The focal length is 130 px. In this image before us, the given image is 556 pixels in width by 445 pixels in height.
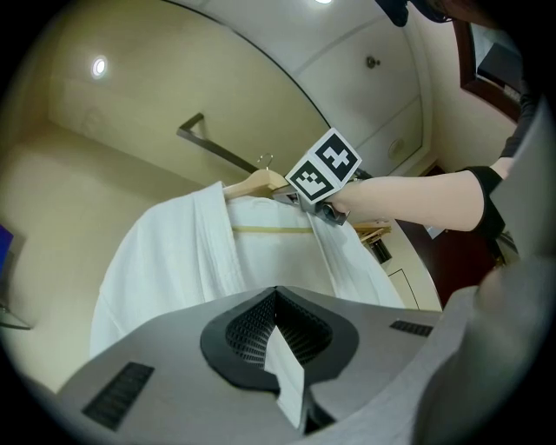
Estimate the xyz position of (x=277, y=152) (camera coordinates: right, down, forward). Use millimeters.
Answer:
(6, -299, 531)

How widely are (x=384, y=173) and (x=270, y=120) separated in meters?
1.219

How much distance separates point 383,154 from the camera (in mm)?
822

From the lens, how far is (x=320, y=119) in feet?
1.446

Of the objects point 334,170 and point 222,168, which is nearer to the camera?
point 334,170

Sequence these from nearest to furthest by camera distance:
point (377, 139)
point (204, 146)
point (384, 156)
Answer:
point (204, 146)
point (377, 139)
point (384, 156)

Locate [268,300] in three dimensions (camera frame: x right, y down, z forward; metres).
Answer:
(-0.006, 0.058, 0.088)

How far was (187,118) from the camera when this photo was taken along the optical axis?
0.331 m

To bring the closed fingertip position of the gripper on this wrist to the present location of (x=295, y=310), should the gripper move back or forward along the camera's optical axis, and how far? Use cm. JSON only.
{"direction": "back", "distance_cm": 3.4}

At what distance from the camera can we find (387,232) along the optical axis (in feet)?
1.454

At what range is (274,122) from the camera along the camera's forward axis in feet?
1.403

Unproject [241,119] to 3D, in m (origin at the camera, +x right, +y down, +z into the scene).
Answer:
(-0.122, -0.364, 0.392)

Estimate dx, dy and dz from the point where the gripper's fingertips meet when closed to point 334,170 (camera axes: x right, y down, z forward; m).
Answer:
(0.066, -0.117, 0.042)

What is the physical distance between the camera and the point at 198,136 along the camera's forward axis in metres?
0.249

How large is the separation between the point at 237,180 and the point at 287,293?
0.594m

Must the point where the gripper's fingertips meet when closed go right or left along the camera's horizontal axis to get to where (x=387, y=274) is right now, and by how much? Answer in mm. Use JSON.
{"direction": "right", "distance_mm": 525}

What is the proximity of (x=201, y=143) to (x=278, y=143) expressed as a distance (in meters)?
0.334

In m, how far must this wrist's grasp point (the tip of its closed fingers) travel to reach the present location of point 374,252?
0.650

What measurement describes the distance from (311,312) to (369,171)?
1.294 m

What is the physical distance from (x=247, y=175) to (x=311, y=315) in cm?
60.9

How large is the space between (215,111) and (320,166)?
44.6 centimetres

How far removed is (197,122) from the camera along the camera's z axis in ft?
1.165

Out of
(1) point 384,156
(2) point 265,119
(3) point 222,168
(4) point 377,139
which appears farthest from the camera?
(1) point 384,156

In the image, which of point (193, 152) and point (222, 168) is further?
point (222, 168)

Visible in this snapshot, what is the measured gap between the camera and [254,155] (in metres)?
0.517

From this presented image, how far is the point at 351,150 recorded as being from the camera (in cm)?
15.2
